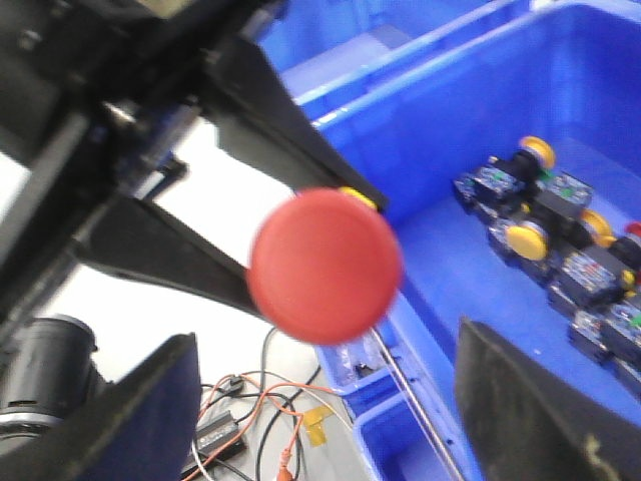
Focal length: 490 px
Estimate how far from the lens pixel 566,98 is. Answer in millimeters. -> About 526mm
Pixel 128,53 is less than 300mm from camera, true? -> Yes
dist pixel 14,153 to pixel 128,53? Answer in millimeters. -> About 44mm
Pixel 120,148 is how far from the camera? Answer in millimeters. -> About 157mm
